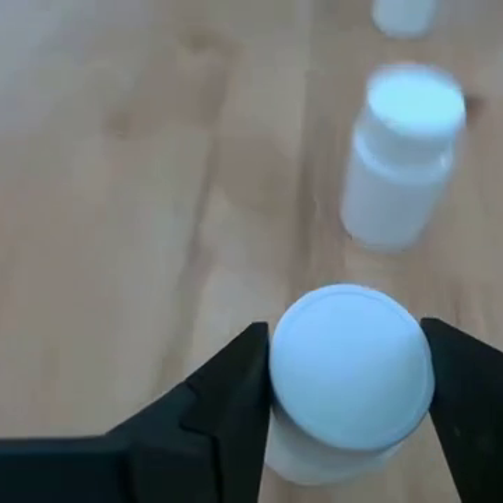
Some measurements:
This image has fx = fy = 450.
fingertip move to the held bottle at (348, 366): Right by 0 millimetres; down by 0 millimetres; back by 13 millimetres
